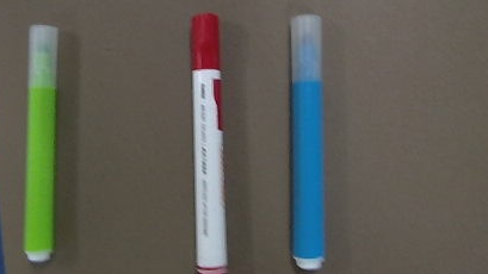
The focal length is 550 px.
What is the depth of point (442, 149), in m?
0.285
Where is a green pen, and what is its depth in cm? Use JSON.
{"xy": [44, 36], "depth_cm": 31.3}
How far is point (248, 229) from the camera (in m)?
0.296
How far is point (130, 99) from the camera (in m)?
0.311
